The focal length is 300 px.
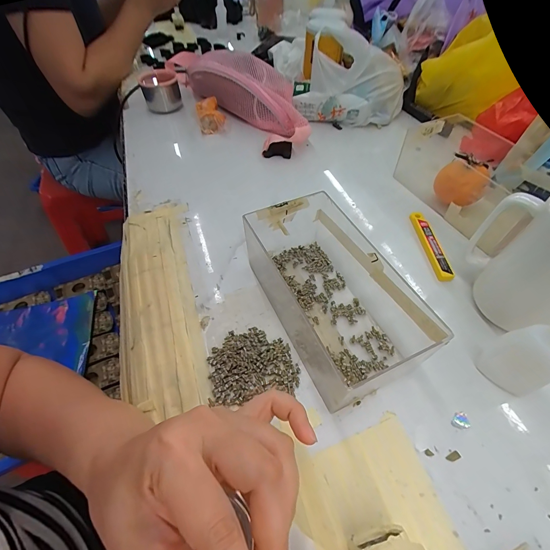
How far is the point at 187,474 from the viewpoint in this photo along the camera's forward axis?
5.02 inches

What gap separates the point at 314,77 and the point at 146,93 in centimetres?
29.1

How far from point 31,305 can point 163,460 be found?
26.10 inches

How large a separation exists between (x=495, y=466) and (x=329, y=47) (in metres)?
0.578

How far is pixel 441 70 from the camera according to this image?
1.621 feet

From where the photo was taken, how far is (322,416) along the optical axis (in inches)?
9.46

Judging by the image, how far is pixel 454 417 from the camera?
0.794 ft

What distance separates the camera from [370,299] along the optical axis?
29.4cm

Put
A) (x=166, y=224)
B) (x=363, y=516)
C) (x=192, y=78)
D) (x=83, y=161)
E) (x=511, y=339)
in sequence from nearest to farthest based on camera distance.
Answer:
(x=363, y=516) → (x=511, y=339) → (x=166, y=224) → (x=192, y=78) → (x=83, y=161)

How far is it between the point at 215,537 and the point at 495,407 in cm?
24.2

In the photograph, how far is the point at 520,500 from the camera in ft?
0.688

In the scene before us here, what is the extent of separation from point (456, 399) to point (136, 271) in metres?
0.327

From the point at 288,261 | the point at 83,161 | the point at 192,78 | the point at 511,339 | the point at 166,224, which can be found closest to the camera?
the point at 511,339

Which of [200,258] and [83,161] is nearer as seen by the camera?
[200,258]

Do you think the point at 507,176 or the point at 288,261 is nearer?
the point at 288,261

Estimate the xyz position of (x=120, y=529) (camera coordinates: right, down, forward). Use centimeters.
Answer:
(-7.1, 11.6, 13.6)

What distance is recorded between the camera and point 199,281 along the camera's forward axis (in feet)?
1.053

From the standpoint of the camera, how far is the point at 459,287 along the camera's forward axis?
1.050 feet

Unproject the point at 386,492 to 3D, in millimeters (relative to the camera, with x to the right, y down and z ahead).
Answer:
(78, 153, 211)

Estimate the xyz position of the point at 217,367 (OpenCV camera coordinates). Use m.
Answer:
(-0.050, 0.081, 0.260)

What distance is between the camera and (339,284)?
0.315 m

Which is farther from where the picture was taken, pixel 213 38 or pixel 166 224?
pixel 213 38

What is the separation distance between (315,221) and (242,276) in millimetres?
100
